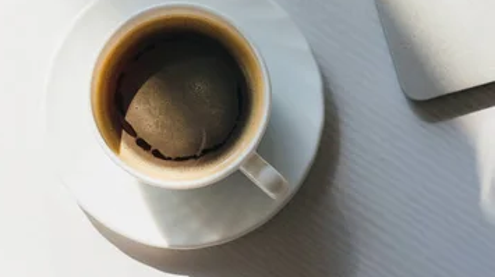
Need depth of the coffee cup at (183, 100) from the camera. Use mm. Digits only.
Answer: 589
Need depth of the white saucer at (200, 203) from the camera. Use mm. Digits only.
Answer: 578
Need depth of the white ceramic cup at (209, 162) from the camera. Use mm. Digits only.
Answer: 573
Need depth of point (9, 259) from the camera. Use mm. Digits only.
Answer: 595
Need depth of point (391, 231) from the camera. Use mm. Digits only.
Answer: 584
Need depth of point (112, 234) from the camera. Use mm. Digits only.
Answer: 593
